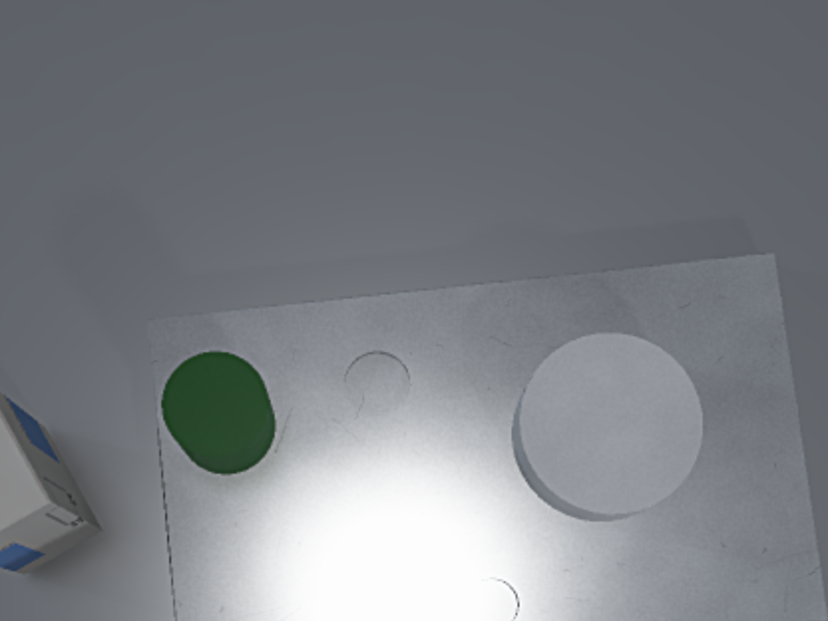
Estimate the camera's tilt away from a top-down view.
12°
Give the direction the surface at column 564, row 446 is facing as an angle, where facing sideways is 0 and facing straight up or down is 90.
90°
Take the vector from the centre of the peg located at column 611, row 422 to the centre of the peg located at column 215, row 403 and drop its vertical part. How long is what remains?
106 mm
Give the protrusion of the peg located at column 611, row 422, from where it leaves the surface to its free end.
24 mm
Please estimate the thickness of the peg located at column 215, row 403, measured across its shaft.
28 mm
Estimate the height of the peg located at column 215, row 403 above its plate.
40 mm
